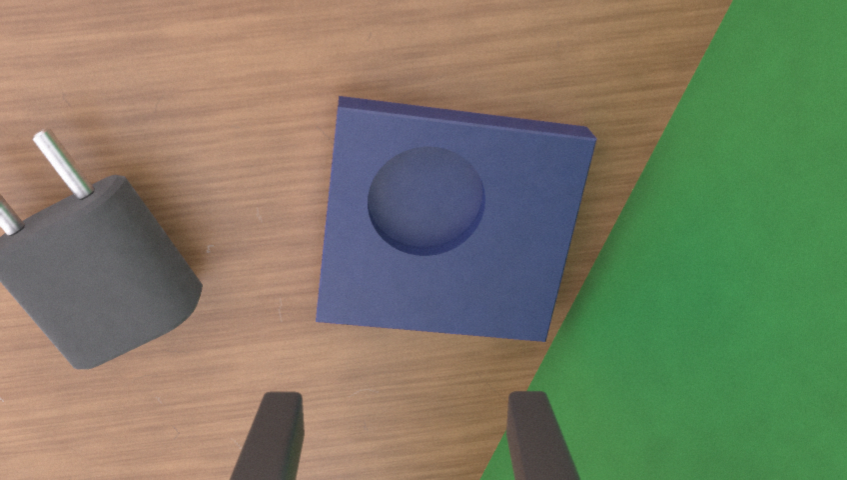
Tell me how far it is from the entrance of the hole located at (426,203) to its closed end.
0.5 cm
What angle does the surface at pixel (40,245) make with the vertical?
89 deg
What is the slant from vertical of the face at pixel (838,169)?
0 deg
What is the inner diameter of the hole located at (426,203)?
2.8 cm
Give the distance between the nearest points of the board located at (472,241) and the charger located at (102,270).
2.8 cm
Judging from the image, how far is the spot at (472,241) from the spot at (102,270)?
8.5 cm
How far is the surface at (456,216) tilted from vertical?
90 deg
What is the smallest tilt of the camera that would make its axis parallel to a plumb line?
26 deg
